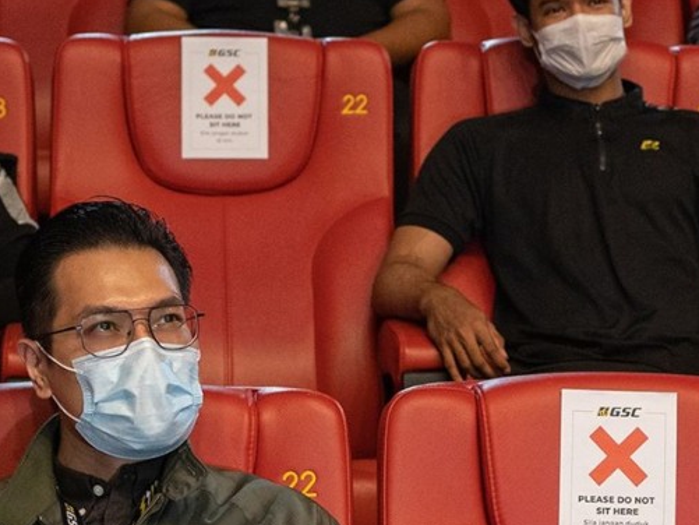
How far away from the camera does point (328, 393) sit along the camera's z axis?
7.74 feet

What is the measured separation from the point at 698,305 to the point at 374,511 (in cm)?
58

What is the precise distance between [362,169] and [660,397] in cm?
82

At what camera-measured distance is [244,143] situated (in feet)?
8.00

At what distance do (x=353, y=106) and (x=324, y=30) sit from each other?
0.56 m

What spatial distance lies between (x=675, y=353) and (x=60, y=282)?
981 millimetres

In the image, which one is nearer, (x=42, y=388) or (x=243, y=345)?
(x=42, y=388)

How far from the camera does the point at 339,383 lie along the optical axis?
7.76ft

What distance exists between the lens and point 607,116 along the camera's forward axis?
2.50 meters

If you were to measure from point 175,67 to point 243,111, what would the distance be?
119 millimetres

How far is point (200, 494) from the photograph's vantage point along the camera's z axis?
1.60 meters

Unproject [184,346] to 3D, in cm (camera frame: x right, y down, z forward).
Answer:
(-16, 8, 161)

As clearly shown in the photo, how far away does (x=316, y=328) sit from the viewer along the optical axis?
239cm

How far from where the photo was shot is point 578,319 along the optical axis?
2321mm

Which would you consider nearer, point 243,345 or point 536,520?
point 536,520

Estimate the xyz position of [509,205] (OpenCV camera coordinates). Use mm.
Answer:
(231, -81, 2416)

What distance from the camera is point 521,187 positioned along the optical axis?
243cm

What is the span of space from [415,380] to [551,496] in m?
0.45

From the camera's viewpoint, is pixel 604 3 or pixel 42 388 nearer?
pixel 42 388

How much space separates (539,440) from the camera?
1728 millimetres

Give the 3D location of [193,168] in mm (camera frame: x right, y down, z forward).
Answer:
(-227, -137, 2424)
